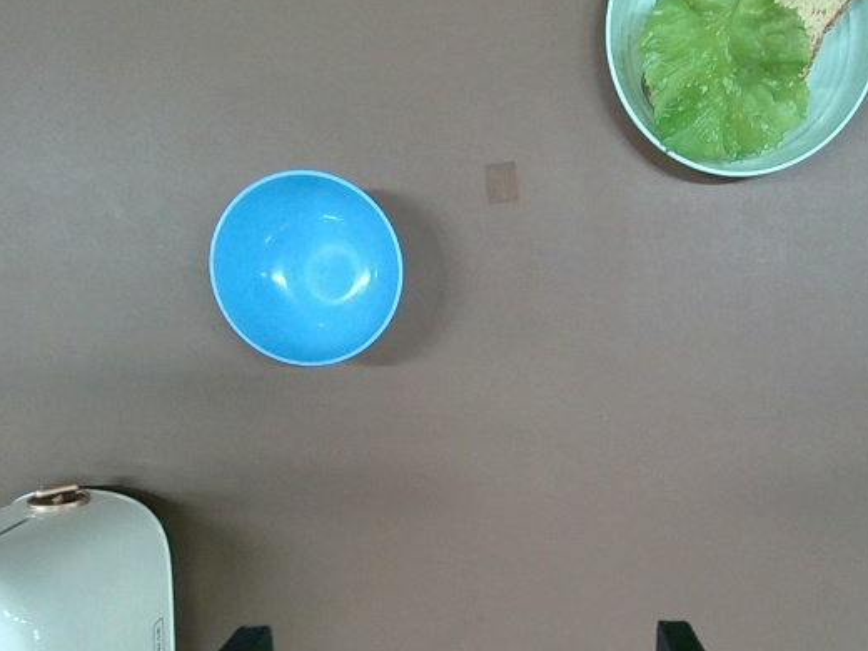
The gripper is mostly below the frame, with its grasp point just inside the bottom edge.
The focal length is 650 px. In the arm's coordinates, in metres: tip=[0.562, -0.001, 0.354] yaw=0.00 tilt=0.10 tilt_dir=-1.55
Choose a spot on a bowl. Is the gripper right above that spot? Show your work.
Bowl: at (306, 251)
Going straight down, the gripper lands at: (495, 384)
Error right in the image ≈ -0.140 m
Error up in the image ≈ 0.108 m
Image right, in the arm's axes = (cos(yaw), sin(yaw)) = (cos(0.00), sin(0.00)) = (1.000, 0.000)
Image up, in the arm's axes = (-sin(yaw), cos(yaw)) = (0.000, 1.000)
Move = error right * image right + error up * image up = -0.140 * (1.000, 0.000) + 0.108 * (0.000, 1.000) = (-0.140, 0.108) m
Goal = tip + move = (0.562, -0.001) + (-0.140, 0.108) = (0.422, 0.107) m
Distance to move = sqrt((-0.140)^2 + 0.108^2) = 0.177 m
Lined up (within 0.02 m)? 0.177 >= 0.02, so no
